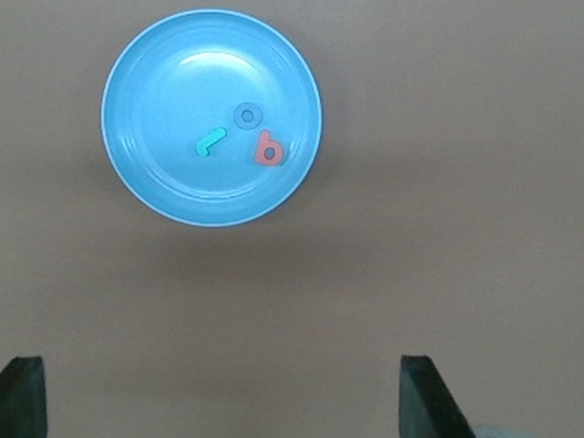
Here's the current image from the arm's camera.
in-plane offset from the tool axis to the blue plate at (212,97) (cm): left by 3.7, then up by 6.9
